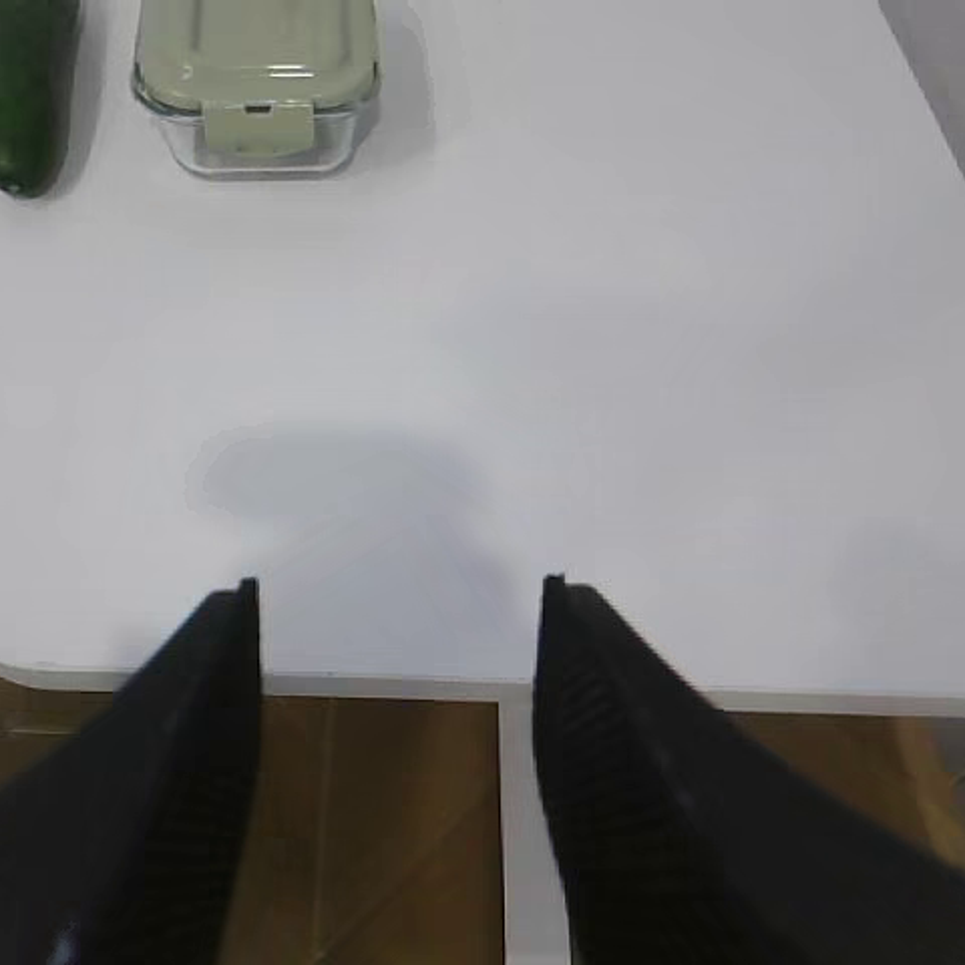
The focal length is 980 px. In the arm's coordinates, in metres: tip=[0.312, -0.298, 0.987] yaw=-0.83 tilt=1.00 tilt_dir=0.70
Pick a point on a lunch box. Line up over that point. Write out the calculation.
Lunch box: at (256, 83)
Where the gripper would land: (344, 906)
Gap right in the image ≈ -0.043 m
Gap up in the image ≈ 0.309 m
Image right, in the arm's axes = (cos(yaw), sin(yaw)) = (cos(-0.83), sin(-0.83)) = (0.675, -0.738)
Image up, in the arm's axes = (-sin(yaw), cos(yaw)) = (0.738, 0.675)
Move = gap right · image right + gap up · image up = -0.043 · (0.675, -0.738) + 0.309 · (0.738, 0.675) = (0.199, 0.240) m
New position = tip + move = (0.312, -0.298) + (0.199, 0.240) = (0.511, -0.058) m
Length of the move = √(0.199² + 0.240²) = 0.312 m
Already lined up (within 0.02 m)? 0.312 ≥ 0.02, so no
